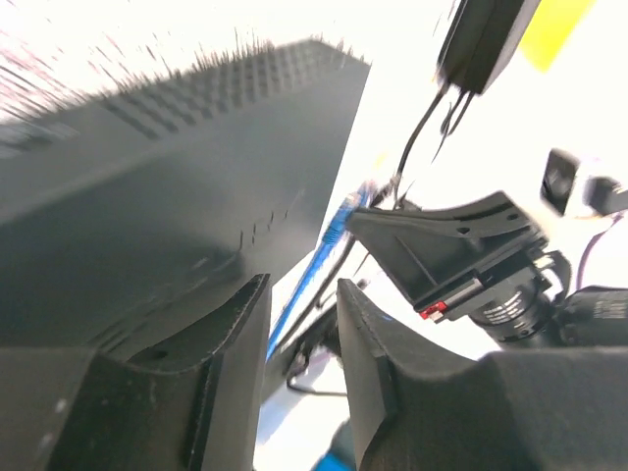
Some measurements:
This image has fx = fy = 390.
How much is the distance from the spot at pixel <245, 210> to the spot at pixel <365, 232> in centimetres? A rough figure will do. Return JSON.
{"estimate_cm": 18}
which of the spot at pixel <230, 287> and the spot at pixel <365, 232> does the camera see from farther away
Return JSON.
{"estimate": "spot at pixel <365, 232>"}
i need the depth for the spot at pixel <95, 38>
I need it in centimetres. A rough figure will do. Return JSON.
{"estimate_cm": 8}
Is the spot at pixel <383, 199> or is the spot at pixel <66, 250> the farther one from the camera? Return JSON.
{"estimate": "spot at pixel <383, 199>"}
Answer this for the image: the spot at pixel <318, 268> closer to the camera than the spot at pixel <245, 210>? Return JSON.
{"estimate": false}
How far are the spot at pixel <318, 268> and the spot at pixel <66, 250> from each other in centimetres? A rough figure will do. Return JSON.
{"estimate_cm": 26}
